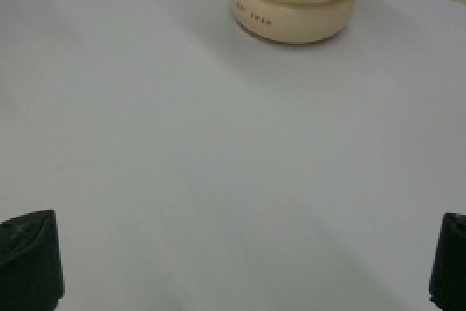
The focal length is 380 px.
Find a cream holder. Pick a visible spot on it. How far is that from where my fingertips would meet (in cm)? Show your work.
Where the fingertips would meet: at (242, 222), depth ~ 11.2 cm
Cream holder: at (292, 16), depth ~ 27.9 cm
Forward = object depth - fingertip depth = 27.9 - 11.2 = 16.7 cm
Right of the fingertips ~ 5.0 cm
Down from the fingertips ~ -14.2 cm
Distance = sqrt(forward**2 + right**2 + down**2) = sqrt(16.7**2 + 5.0**2 + (-14.2)**2) = 22.5 cm
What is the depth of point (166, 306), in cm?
18.2
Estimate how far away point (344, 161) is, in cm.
23.6
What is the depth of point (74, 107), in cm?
25.9
